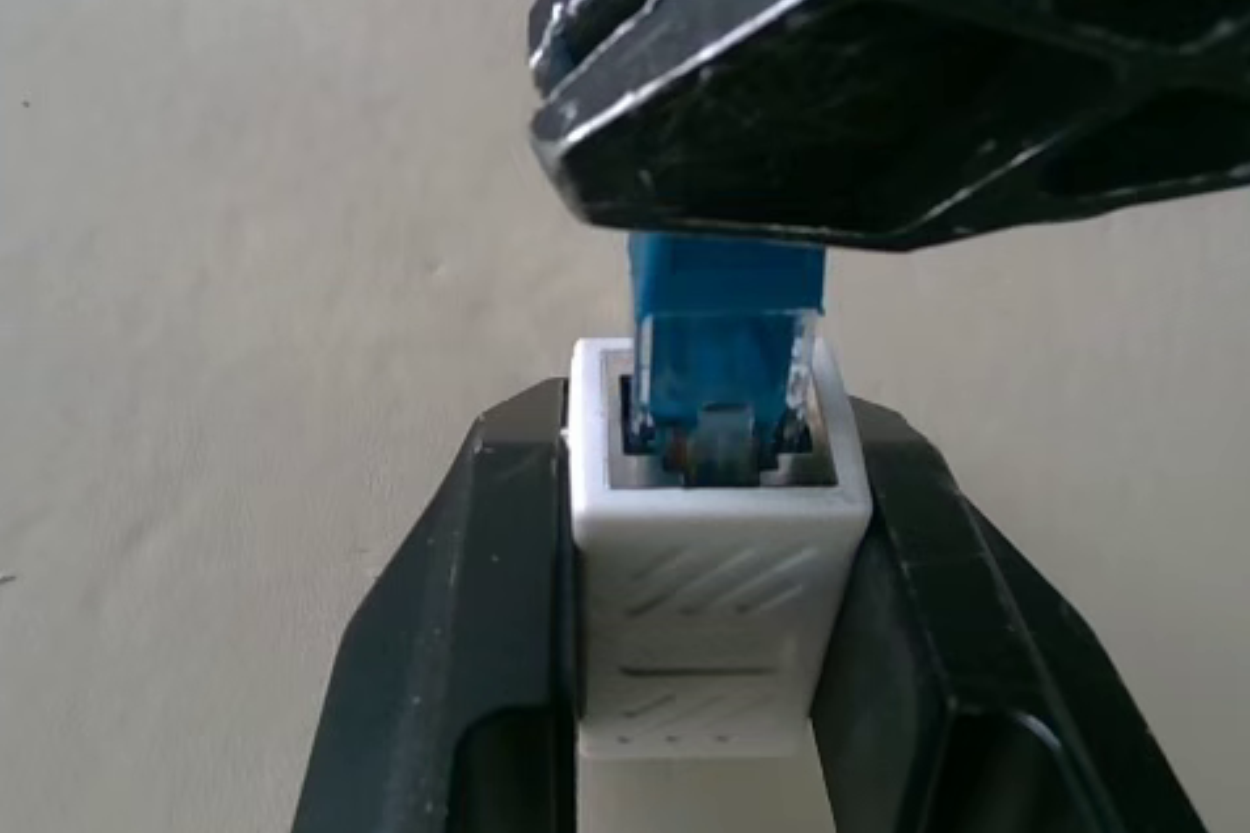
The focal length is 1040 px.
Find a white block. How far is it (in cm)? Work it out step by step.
Pixel: (711, 588)
Edge pixels: (577, 549), (858, 543)
Size in pixels = √((858 - 577)² + (549 - 543)²) = 281 px
Physical size ≈ 1.9 cm
Distance from the camera = focal length · physical size / size in pixels = 1040 · 1.9 / 281 = 7.0 cm
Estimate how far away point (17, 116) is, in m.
0.111
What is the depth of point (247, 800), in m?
0.094
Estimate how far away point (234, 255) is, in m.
0.111
